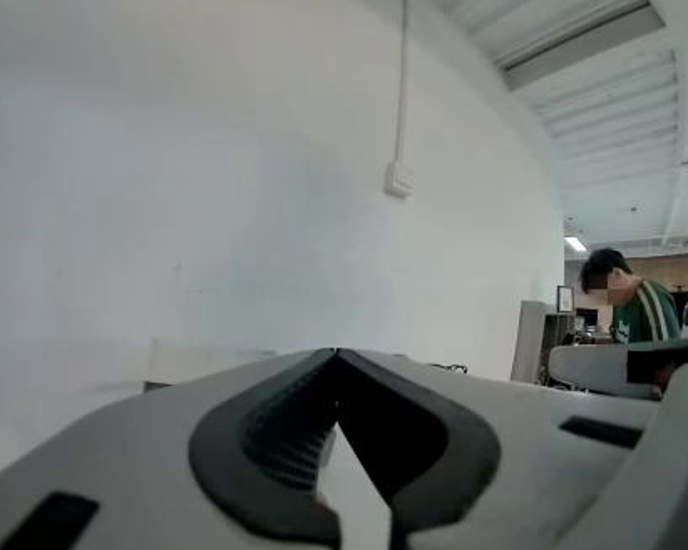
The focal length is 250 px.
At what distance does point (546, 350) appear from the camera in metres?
1.192

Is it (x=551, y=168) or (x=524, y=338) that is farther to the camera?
(x=551, y=168)

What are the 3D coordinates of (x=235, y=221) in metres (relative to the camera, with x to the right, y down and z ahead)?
(-0.237, -0.112, 0.513)

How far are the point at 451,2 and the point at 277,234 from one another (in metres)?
1.686

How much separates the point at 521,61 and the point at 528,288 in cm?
157.3

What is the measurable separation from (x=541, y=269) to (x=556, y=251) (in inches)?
16.31

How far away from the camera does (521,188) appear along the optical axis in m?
1.245

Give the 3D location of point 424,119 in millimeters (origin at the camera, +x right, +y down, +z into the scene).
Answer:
(305, -565, 798)

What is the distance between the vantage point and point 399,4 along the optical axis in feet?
2.420

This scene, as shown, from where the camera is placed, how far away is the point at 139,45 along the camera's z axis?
338mm

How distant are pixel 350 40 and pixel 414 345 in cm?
103.8

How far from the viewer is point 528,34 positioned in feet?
3.144

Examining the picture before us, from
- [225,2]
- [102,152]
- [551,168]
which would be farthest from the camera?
[551,168]

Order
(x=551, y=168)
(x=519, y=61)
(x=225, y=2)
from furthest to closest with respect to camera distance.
(x=551, y=168)
(x=519, y=61)
(x=225, y=2)

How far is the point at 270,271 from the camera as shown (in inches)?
22.08

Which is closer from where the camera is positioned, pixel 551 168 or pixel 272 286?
pixel 272 286

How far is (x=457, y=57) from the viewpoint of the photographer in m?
0.943

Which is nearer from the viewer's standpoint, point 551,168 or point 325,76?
point 325,76

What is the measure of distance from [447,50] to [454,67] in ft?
0.339

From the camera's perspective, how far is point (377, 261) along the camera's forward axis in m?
0.709

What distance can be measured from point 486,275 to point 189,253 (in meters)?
1.074

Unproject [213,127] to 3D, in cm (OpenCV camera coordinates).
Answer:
(-29.6, -32.3, 46.4)

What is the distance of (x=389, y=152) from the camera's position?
716 millimetres
